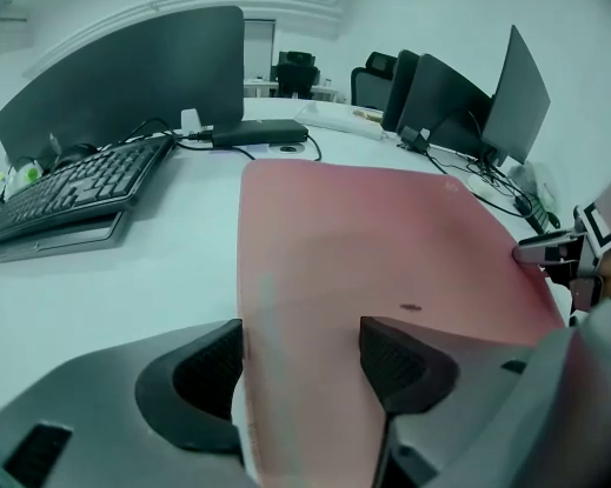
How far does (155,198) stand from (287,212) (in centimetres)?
16.8

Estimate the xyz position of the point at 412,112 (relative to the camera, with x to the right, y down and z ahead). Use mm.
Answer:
(291, -349, 360)

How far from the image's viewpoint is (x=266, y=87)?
182.3 centimetres

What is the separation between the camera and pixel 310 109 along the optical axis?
39.6 centimetres

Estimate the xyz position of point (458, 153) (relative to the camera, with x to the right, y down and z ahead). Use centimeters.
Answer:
(59.3, -33.9, 50.7)

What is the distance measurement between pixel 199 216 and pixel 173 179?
0.10 meters

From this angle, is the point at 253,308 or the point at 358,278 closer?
the point at 253,308

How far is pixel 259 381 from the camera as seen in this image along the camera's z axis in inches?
3.55

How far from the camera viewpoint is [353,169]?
0.25m

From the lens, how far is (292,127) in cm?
30.1

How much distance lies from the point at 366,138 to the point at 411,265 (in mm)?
386

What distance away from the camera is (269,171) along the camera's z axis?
217 millimetres

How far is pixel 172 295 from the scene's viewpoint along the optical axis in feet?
0.38

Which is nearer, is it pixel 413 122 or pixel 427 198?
pixel 427 198

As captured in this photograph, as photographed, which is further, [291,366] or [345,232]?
[345,232]

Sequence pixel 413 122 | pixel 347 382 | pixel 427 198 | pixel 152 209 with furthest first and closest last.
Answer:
pixel 413 122, pixel 427 198, pixel 152 209, pixel 347 382

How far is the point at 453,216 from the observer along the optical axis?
0.22 meters

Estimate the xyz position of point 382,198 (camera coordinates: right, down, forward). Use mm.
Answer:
(100, -59, 215)

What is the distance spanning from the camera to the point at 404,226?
18.8 cm

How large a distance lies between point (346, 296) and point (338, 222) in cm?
7.8

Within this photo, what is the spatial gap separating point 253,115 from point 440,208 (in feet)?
1.72

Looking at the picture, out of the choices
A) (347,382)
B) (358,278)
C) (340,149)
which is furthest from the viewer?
(340,149)
